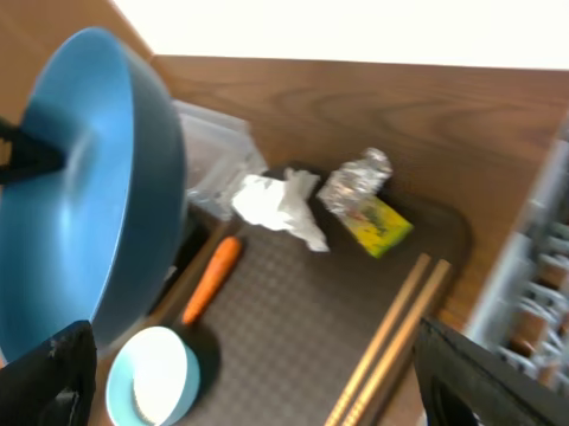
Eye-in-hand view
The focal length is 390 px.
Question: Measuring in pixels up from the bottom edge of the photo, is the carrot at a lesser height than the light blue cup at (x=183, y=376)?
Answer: no

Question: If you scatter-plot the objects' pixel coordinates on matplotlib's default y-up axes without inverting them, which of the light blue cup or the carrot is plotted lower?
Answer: the carrot

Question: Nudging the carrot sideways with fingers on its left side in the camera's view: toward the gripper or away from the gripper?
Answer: toward the gripper

